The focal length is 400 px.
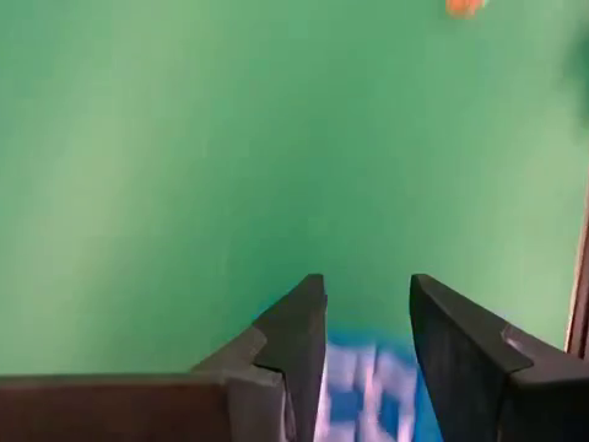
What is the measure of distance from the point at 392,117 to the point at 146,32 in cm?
12.2

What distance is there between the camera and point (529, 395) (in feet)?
0.16

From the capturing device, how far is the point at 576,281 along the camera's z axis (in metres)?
0.25

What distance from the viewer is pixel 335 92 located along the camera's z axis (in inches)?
7.85

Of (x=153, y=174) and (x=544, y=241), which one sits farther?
(x=544, y=241)

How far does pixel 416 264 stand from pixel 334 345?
0.06m

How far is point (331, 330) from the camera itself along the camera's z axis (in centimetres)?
19.5

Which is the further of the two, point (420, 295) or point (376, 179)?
point (376, 179)

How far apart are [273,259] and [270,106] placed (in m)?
0.07

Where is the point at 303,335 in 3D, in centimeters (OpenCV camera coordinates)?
(0.2, 2.1, 7.2)

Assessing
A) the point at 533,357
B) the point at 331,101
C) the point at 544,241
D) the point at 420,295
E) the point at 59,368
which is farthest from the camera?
the point at 544,241

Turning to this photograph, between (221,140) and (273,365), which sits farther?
(221,140)

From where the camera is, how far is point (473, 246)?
224 millimetres

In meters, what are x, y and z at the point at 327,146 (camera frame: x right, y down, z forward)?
(0.016, -0.037, 0.197)

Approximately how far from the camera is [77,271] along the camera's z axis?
16.3 centimetres

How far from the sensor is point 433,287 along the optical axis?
3.65 inches

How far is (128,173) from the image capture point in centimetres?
16.9

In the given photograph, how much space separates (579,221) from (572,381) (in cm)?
26.7

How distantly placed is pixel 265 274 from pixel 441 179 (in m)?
0.11

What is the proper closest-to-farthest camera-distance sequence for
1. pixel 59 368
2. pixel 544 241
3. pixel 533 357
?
pixel 533 357 → pixel 59 368 → pixel 544 241

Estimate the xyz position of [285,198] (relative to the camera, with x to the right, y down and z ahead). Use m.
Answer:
(-0.004, -0.011, 0.190)

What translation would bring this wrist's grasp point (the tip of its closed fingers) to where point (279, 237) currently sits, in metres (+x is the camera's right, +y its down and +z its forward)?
(-0.027, -0.012, 0.080)

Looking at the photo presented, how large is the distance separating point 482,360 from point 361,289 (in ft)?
0.46

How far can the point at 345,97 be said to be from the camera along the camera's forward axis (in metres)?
0.20

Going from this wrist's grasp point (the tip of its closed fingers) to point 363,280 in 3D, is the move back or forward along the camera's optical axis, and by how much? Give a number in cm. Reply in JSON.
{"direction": "forward", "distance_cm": 9.4}

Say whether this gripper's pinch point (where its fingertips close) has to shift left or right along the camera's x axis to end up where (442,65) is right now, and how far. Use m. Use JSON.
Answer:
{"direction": "right", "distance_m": 0.064}

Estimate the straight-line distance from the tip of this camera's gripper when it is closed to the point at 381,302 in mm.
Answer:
102
